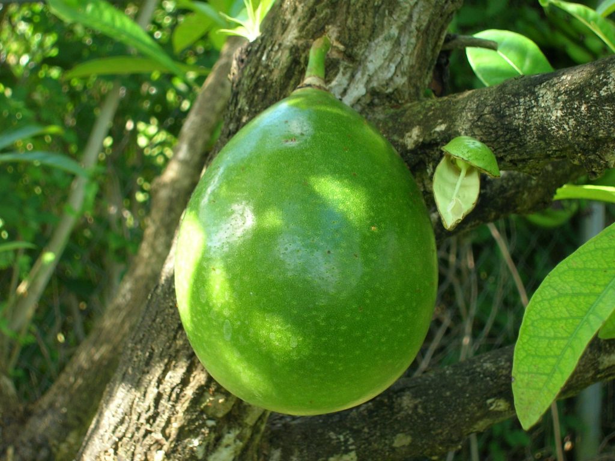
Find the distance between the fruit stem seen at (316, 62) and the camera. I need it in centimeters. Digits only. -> 48.7
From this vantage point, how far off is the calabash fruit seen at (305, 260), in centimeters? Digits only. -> 40.5
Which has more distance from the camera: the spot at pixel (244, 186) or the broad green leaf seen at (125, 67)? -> broad green leaf seen at (125, 67)
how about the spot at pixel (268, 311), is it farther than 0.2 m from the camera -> yes
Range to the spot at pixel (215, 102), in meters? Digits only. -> 0.777
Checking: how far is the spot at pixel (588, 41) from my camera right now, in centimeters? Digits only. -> 81.2
